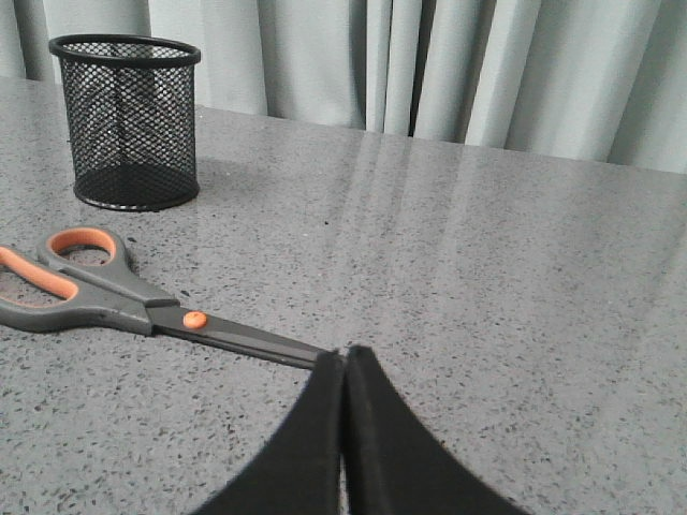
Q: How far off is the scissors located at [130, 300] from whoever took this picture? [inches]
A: 9.6 in.
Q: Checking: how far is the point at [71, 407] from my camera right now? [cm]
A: 19.9 cm.
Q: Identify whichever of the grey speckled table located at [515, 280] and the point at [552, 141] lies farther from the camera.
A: The point at [552, 141].
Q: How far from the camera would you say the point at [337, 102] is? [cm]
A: 62.9 cm.
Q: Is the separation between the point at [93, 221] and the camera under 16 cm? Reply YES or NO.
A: NO.
